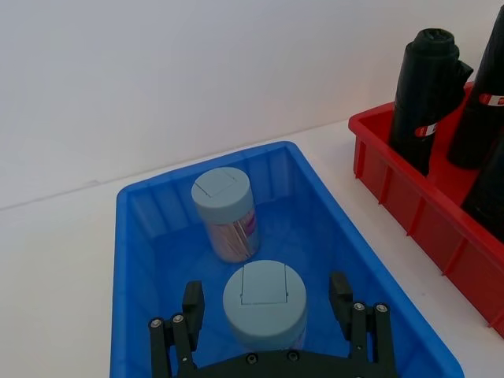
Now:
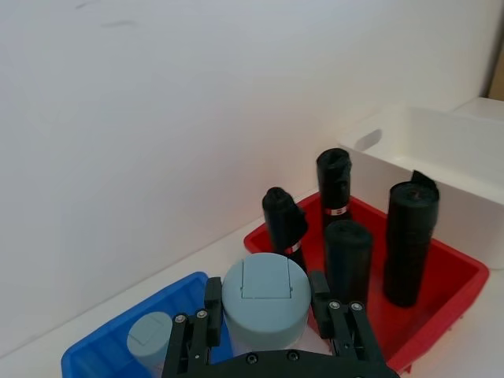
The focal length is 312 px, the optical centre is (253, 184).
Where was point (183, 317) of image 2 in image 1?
on the gripper
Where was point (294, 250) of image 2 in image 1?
[428, 132]
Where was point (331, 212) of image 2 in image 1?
[490, 100]
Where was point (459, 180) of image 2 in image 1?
out of view
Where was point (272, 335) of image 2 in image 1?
moved
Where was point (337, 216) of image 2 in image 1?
[497, 108]
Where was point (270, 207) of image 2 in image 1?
[420, 49]
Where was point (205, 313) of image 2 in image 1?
on the gripper
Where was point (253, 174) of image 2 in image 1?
[372, 51]
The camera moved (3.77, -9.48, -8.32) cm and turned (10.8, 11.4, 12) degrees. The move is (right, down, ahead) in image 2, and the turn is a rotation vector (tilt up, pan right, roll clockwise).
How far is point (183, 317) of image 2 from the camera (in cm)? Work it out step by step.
In image 1: it moves with the camera, so can't triangulate
Depth by eye ~ 15.7 cm
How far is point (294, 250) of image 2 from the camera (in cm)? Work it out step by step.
In image 1: (428, 132)
Lens distortion: small
Without the rotation = (428, 132) rotated by (-10.8, -11.4, -12) degrees = (344, 167)
Parallax in y = 167 - 250 = -83 px
Pixels from centre = 167 - 184 = -17 px
Depth = (focal length * move down - pixels from centre * move ahead) / parallax = (312 * (-9.48) - (-17) * (-8.32)) / (-83) = (-2957.76 - 141.44) / (-83) = -3099.2 / (-83) = 37.3 cm
